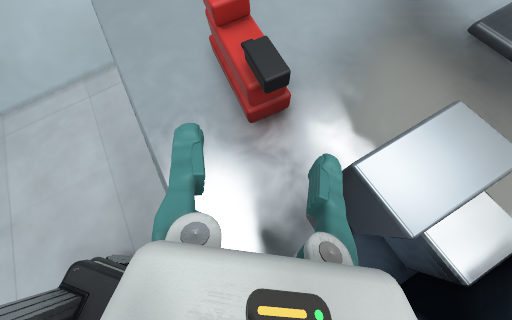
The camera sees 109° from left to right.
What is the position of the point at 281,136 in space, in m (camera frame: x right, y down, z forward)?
(0.035, -0.032, 0.250)

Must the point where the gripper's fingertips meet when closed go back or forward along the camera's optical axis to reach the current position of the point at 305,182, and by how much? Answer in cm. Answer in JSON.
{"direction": "forward", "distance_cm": 10.4}

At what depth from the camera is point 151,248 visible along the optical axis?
0.042 metres

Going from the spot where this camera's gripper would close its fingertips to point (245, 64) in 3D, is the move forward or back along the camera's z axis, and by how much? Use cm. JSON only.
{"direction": "forward", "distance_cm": 8.5}

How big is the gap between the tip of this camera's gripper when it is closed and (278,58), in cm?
10.8

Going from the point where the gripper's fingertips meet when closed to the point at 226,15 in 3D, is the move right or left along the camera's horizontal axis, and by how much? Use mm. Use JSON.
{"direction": "left", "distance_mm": 38}

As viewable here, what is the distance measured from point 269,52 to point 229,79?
0.092 meters

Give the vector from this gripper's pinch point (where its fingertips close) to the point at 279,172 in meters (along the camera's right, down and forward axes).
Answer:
(0.027, 0.021, 0.111)

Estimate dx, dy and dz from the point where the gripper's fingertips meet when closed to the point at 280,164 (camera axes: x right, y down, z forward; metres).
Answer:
(0.029, 0.011, 0.114)

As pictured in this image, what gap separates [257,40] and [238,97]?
0.247 ft

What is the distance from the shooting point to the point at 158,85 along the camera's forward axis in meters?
0.295

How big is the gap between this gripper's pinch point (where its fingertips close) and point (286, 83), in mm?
98

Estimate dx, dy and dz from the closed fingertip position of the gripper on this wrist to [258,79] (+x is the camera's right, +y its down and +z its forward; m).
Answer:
(0.000, -0.076, 0.063)

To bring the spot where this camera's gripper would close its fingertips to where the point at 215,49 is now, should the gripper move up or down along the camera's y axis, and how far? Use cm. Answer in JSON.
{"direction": "up", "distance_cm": 15.9}

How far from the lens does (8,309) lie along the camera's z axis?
52.5 centimetres

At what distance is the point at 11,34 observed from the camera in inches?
40.57

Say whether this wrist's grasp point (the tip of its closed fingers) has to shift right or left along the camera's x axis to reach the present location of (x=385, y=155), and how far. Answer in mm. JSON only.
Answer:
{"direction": "right", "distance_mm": 76}

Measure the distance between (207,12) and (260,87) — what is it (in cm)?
14.1

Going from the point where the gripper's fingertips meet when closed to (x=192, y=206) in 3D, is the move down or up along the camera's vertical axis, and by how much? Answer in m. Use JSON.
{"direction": "down", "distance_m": 0.024}

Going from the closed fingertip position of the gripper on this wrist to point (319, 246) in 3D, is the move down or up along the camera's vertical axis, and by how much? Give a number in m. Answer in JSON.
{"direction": "down", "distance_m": 0.038}
